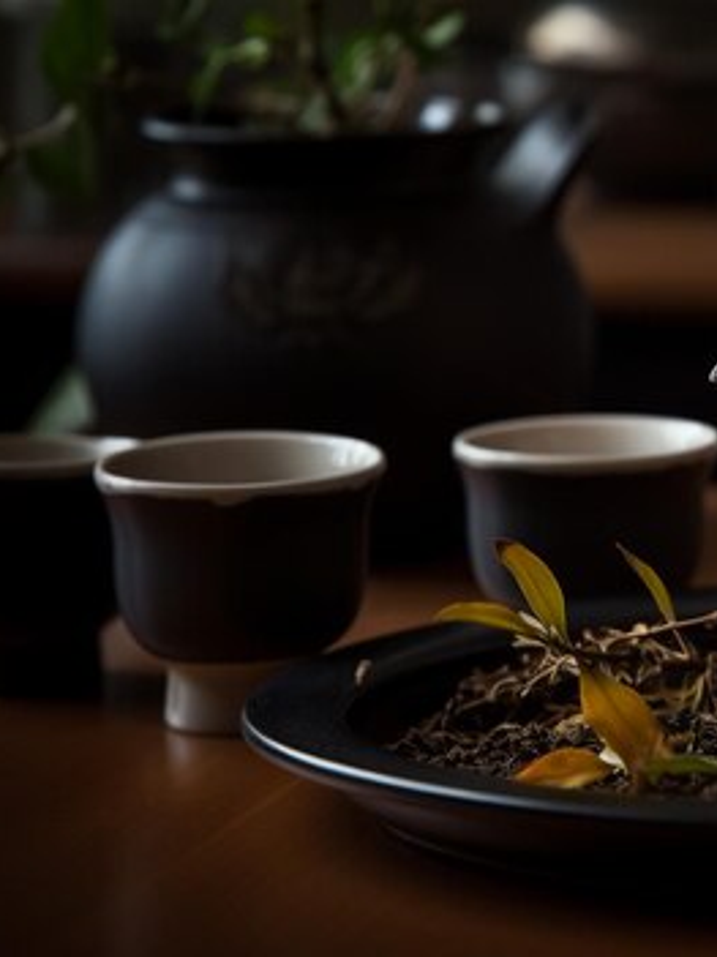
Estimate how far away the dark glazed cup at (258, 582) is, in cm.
87.6
